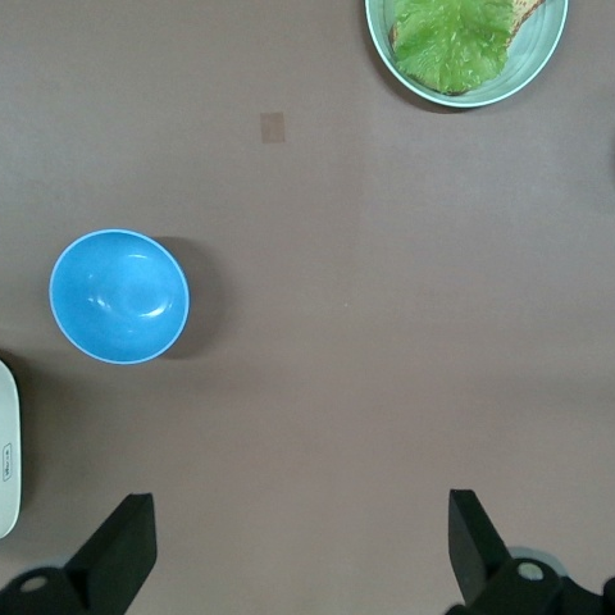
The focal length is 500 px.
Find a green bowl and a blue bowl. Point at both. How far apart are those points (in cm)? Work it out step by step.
Green bowl: at (534, 41), depth ≈ 49.3 cm
Blue bowl: at (119, 294), depth ≈ 52.9 cm
Gap across the image ≈ 49.8 cm
Depth gap = 52.9 − 49.3 = 3.6 cm
Straight-line distance = √(gap across the image² + depth gap²) = √(49.8² + 3.6²) = 49.9 cm
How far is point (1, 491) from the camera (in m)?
0.52
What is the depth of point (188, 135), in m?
0.51
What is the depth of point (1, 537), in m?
0.54
